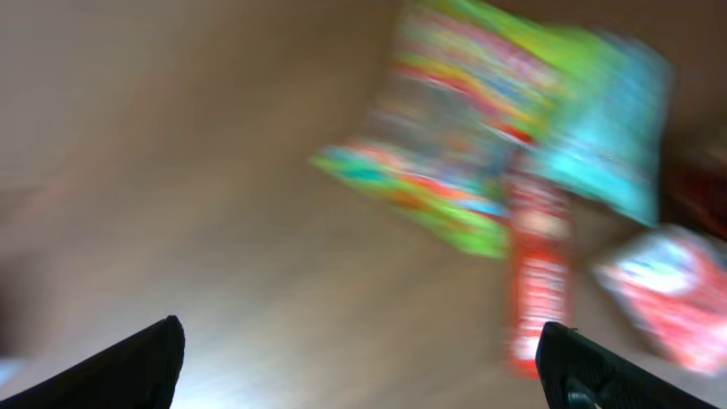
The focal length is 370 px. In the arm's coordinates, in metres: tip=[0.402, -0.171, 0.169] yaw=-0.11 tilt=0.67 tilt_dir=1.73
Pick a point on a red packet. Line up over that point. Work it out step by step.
Red packet: pixel (541, 232)
Going straight down, the gripper lands at: (410, 303)
Offset right in the image ≈ 0.090 m
Offset up in the image ≈ 0.048 m
Image right, in the arm's axes = (cos(yaw), sin(yaw)) = (cos(-0.11), sin(-0.11)) = (0.994, -0.110)
Image up, in the arm's axes = (-sin(yaw), cos(yaw)) = (0.110, 0.994)
Move = offset right × image right + offset up × image up = 0.090 × (0.994, -0.110) + 0.048 × (0.110, 0.994) = (0.095, 0.038) m
Goal = tip + move = (0.402, -0.171) + (0.095, 0.038) = (0.497, -0.133) m
Distance to move = √(0.095² + 0.038²) = 0.102 m
Already lined up (within 0.02 m)? 0.102 ≥ 0.02, so no
